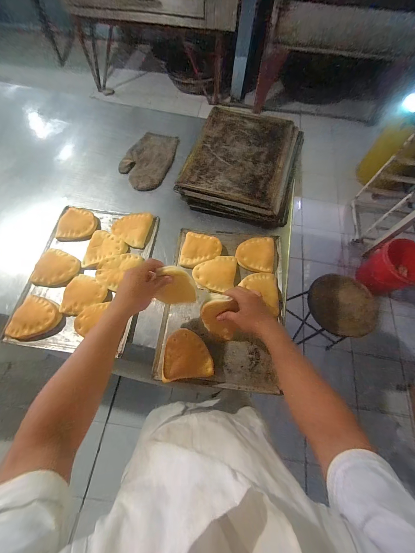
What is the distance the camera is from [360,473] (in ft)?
0.884

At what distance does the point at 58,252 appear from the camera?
663 mm

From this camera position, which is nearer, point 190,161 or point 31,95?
point 190,161

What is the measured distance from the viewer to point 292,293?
163.5 cm

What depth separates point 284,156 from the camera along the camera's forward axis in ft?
2.563

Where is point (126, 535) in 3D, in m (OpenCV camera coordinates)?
(-0.071, 0.225, 0.191)

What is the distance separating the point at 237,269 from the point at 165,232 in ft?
0.904

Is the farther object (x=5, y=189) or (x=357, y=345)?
(x=357, y=345)

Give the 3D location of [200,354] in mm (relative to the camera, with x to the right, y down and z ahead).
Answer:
(-16, 185, 525)

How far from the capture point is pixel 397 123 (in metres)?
1.589

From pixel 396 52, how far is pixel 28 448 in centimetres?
273.6

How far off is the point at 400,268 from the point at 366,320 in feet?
2.549

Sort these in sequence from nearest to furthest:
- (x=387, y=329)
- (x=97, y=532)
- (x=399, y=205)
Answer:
1. (x=97, y=532)
2. (x=399, y=205)
3. (x=387, y=329)

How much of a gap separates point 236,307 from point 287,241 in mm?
349

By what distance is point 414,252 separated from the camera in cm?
132.8

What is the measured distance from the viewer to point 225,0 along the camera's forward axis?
175.7cm

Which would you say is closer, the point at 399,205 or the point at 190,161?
the point at 190,161

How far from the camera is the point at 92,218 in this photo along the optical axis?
725mm

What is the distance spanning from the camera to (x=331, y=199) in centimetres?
199.3

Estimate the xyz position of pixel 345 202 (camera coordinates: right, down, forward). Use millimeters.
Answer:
(1162, -622, 1850)

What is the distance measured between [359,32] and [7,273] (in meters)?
2.697

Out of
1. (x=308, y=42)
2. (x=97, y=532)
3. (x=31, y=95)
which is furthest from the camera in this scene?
(x=308, y=42)

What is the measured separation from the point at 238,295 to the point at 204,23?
261.5cm
